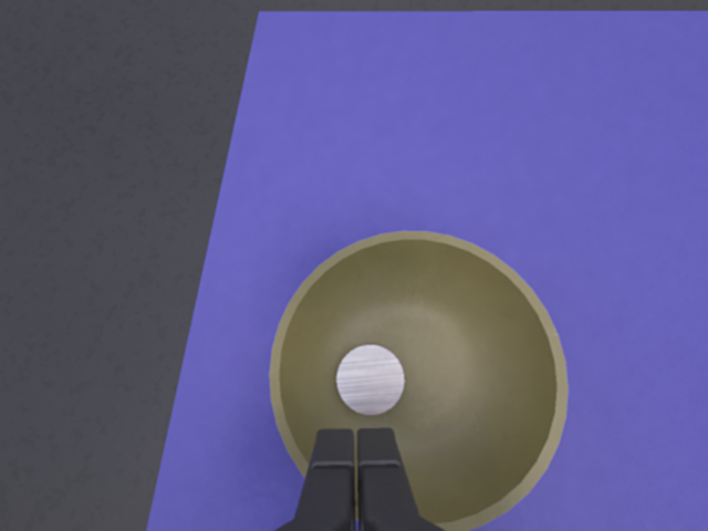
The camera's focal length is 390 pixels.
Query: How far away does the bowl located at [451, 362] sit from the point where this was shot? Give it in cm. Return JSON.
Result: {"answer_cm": 13.8}
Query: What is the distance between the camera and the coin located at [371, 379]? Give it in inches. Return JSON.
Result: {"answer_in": 5.3}
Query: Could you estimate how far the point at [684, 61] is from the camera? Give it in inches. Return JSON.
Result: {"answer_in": 6.7}
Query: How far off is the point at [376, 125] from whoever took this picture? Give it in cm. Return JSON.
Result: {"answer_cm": 17.4}
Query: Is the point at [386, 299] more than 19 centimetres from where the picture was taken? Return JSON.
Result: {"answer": false}
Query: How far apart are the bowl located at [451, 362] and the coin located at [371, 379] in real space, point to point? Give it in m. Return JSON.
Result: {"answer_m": 0.029}
